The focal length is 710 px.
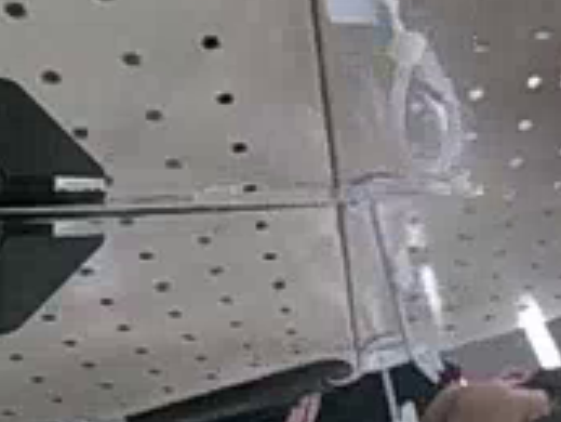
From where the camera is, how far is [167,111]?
0.290 m

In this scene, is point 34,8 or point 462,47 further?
point 462,47

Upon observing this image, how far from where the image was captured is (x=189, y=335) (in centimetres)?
43.0

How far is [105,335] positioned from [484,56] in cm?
25.2

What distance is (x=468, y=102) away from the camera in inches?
12.60

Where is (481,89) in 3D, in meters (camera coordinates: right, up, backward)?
(0.093, 0.056, -0.314)

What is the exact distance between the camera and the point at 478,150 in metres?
0.348

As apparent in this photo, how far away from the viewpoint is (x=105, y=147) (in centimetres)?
29.9

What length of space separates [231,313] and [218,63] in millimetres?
182

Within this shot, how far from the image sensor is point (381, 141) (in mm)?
328

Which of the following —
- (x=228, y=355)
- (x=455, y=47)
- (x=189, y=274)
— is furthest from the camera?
(x=228, y=355)

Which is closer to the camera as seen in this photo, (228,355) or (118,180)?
(118,180)

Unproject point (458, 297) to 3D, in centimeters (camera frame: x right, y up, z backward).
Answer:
(12.1, -5.8, -46.4)

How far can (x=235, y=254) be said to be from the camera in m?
0.373

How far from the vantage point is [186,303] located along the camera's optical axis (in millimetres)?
399

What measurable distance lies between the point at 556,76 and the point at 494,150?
2.01 inches

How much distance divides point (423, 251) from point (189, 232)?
0.462 feet

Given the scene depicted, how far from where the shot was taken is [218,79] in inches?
11.12

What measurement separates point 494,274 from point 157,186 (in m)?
0.239

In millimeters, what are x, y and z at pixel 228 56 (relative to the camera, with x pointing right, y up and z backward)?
(-18, 59, -275)

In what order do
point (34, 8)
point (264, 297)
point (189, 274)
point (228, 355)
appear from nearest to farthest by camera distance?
point (34, 8) → point (189, 274) → point (264, 297) → point (228, 355)

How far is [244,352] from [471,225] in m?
0.165

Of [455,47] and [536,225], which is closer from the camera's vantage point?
[455,47]
